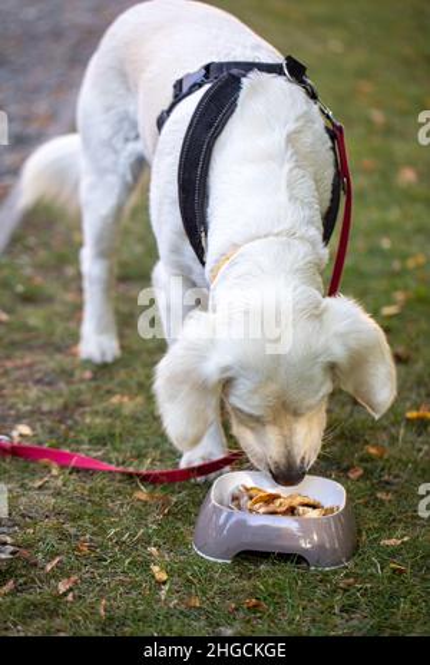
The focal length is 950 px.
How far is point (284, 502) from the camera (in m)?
3.141
